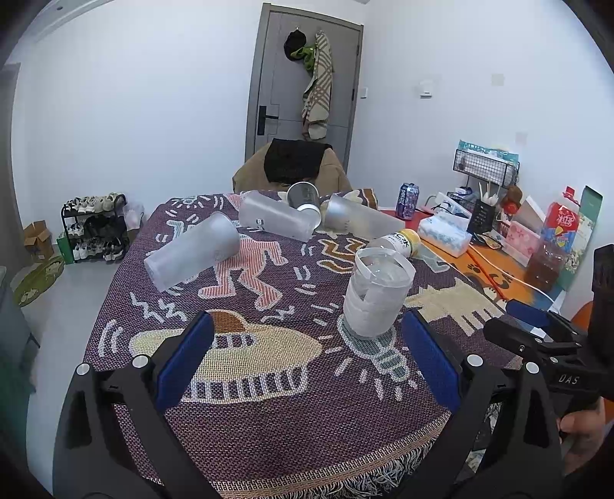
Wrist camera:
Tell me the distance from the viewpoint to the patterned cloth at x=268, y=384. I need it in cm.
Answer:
21.4 cm.
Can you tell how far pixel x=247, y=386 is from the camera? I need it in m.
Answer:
0.209 m.
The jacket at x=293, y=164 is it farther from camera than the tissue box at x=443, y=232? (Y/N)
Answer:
Y.
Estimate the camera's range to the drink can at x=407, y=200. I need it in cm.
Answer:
69.9 cm.
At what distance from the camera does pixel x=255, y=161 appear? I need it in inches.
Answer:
45.6 in.
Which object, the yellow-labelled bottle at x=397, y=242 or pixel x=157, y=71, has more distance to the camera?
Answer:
Pixel x=157, y=71.
